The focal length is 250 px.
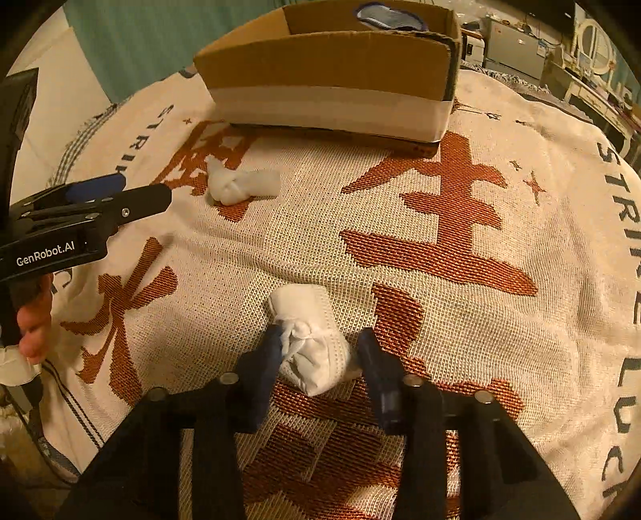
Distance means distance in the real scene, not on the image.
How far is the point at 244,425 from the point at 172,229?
0.187m

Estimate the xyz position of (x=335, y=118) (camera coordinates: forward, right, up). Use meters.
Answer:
(0.170, 0.013, 0.120)

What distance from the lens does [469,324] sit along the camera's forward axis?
0.400 ft

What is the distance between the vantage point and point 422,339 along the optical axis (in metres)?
0.123

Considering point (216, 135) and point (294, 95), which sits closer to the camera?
point (294, 95)

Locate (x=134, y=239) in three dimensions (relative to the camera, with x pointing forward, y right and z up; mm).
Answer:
(199, -188, 30)

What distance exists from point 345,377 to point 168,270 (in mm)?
154

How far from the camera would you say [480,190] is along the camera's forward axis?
0.526 feet

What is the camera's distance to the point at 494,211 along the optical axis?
15.4 cm

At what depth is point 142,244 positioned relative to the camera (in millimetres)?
193

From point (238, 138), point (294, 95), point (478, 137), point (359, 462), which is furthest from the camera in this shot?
point (238, 138)

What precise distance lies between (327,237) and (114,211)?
13.3cm

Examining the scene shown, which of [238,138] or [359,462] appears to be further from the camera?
[238,138]

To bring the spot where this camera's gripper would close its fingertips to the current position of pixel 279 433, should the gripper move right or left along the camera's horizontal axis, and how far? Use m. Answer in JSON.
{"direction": "left", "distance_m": 0.021}

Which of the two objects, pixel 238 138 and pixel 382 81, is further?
pixel 238 138

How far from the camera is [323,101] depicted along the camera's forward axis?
0.157m

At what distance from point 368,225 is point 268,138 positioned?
14.7 cm

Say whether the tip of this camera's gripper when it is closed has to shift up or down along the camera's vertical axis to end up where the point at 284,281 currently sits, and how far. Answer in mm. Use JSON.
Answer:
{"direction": "up", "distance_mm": 28}

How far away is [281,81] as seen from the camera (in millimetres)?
147

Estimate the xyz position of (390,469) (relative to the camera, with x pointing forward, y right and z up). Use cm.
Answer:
(8.6, 3.4, -9.7)

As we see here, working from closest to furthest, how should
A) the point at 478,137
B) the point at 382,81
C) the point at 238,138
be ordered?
the point at 382,81 < the point at 478,137 < the point at 238,138

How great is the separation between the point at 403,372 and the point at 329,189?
13.8 cm

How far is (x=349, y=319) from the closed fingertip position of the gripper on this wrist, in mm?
18

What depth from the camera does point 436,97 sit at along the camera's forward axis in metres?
0.122

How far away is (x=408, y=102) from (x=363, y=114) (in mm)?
37

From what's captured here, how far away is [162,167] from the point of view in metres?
0.243

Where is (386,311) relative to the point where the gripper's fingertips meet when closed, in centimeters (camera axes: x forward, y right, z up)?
(0.2, 3.5, 1.3)
